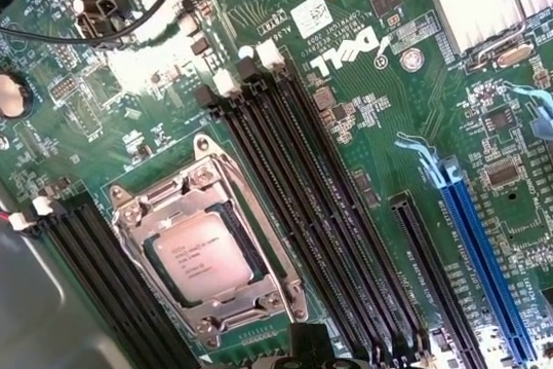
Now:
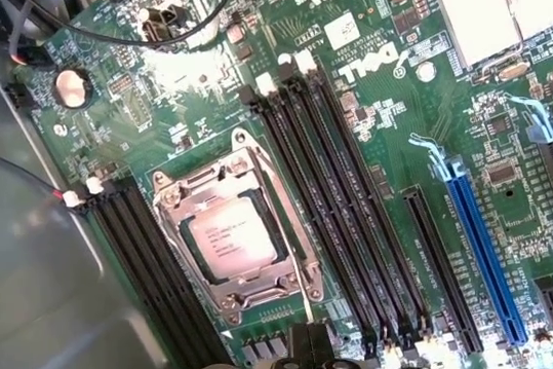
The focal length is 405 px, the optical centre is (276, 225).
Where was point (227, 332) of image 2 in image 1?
[205, 356]
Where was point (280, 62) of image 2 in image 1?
[241, 56]
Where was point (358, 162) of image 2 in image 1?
[338, 168]
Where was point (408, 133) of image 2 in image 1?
[394, 132]
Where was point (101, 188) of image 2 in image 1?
[49, 209]
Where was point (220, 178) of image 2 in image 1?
[183, 191]
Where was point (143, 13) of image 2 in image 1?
[77, 5]
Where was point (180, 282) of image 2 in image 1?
[149, 305]
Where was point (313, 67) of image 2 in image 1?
[279, 60]
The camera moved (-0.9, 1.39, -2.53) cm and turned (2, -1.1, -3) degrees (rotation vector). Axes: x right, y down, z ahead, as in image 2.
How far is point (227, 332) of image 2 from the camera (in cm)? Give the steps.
In image 1: (205, 356)
Lens distortion: small
With the camera's turn undone = (205, 356) rotated by (-2, 1.1, 3) degrees = (205, 368)
Disparity in y = 368 - 332 = 36 px
Pixels from centre = 368 - 225 = 143 px
Depth = (focal length * move down - pixels from centre * move ahead) / disparity = (405 * 1.39 - 143 * (-2.53)) / 36 = (562.95 - (-361.79)) / 36 = 924.74 / 36 = 25.7 cm
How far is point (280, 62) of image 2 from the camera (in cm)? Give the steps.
In image 1: (241, 56)
Lens distortion: small
With the camera's turn undone = (241, 56) rotated by (-2, 1.1, 3) degrees = (258, 71)
Disparity in x = 258 - 280 = -22 px
Pixels from centre = 258 - 276 = -18 px
Depth = (focal length * move right - pixels from centre * move ahead) / disparity = (405 * (-0.9) - (-18) * (-2.53)) / (-22) = (-364.5 - 45.54) / (-22) = -410.04 / (-22) = 18.6 cm
